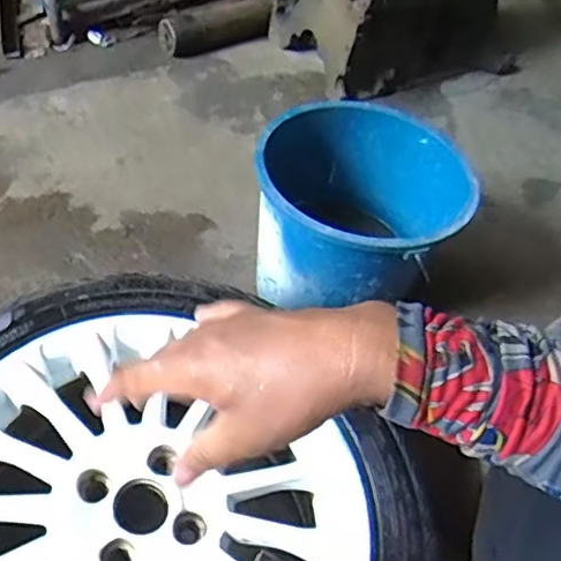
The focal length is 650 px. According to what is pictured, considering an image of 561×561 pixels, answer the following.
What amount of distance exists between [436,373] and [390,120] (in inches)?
27.50

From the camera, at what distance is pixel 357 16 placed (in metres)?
1.31

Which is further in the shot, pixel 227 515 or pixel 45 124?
pixel 45 124

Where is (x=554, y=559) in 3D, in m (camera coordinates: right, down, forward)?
(0.151, 0.156, 0.381)

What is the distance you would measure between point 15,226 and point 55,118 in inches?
11.74

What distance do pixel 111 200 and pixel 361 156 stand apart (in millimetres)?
447

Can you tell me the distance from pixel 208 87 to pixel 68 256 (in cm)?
57.2

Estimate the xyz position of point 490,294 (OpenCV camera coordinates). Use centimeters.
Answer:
(35.2, 2.4, 115.2)

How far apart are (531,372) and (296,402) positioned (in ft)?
0.36

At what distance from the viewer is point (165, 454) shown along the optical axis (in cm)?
65.8

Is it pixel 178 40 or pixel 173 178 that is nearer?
pixel 173 178

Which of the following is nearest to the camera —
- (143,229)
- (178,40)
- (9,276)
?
(9,276)

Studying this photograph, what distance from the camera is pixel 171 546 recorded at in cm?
60.2

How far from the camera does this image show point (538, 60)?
1566 mm

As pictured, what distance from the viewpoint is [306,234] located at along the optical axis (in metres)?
0.82

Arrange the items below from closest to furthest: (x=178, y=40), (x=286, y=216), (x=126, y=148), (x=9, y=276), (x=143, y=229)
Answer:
(x=286, y=216)
(x=9, y=276)
(x=143, y=229)
(x=126, y=148)
(x=178, y=40)

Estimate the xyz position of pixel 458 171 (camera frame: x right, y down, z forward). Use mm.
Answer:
(251, -156, 963)

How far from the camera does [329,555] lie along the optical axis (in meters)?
0.63

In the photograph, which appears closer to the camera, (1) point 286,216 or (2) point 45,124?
(1) point 286,216

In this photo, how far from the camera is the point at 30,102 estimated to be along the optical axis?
1.27 metres

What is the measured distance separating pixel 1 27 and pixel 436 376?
1422mm

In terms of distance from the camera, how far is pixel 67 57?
4.670ft

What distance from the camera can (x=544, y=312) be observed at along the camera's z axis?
3.782 feet
